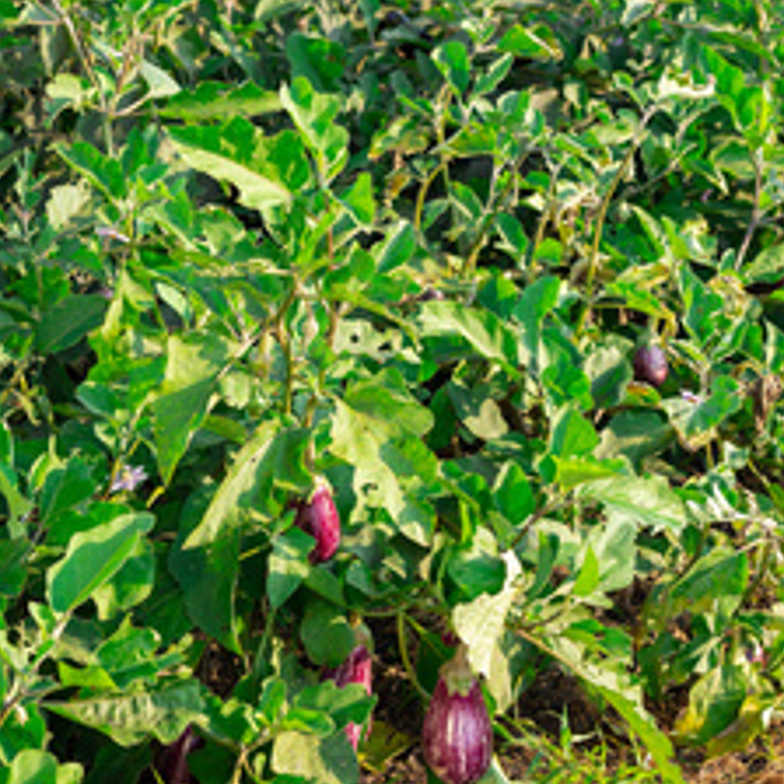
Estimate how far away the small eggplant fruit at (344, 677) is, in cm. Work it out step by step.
Endpoints: (365, 644), (349, 743)
Real size: about 12.7 cm
Size in pixels = sqrt((365 - 349)^2 + (743 - 644)^2) = 100 px
Focal length: about 1560 px
Depth = focal length * real size / size in pixels = 1560 * 12.7 / 100 = 198.1 cm
